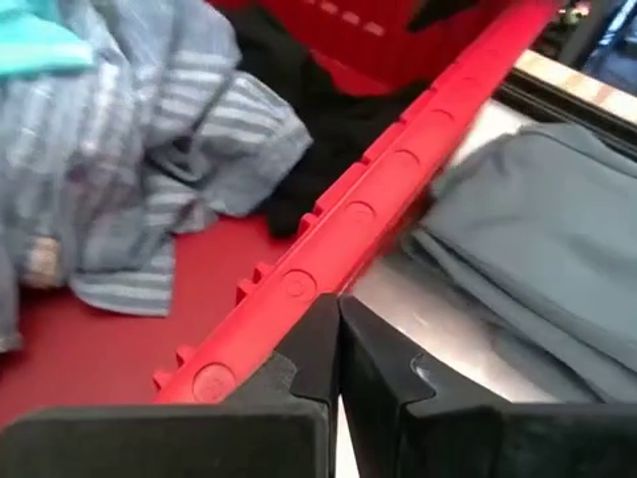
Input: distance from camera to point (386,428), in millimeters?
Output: Estimated at 64 millimeters.
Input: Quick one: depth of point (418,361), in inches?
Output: About 2.8 inches from the camera.
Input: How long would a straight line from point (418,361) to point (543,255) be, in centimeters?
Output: That's roughly 30.0 centimeters.
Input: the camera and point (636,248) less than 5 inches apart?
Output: no
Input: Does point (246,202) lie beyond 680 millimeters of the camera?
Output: no
